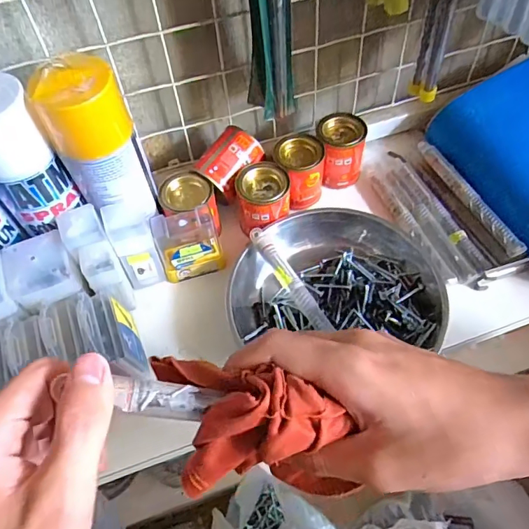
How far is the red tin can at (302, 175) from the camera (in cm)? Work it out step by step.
Edges: (298, 133), (298, 209)
Physical size ≈ 8.4 cm
Size in the image = 209 - 133 = 76 px
Focal length ≈ 460 px
Distance = focal length × physical size / size in the image = 460 × 8.4 / 76 = 50.8 cm
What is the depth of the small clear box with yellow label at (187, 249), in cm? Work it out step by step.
Edges: (179, 213), (197, 276)
Physical size ≈ 6.6 cm
Size in the image = √((197 - 179)² + (276 - 213)²) = 66 px
Distance = focal length × physical size / size in the image = 460 × 6.6 / 66 = 46.0 cm
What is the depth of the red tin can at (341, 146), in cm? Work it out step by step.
Edges: (340, 112), (340, 189)
Physical size ≈ 8.7 cm
Size in the image = 189 - 112 = 77 px
Distance = focal length × physical size / size in the image = 460 × 8.7 / 77 = 52.0 cm
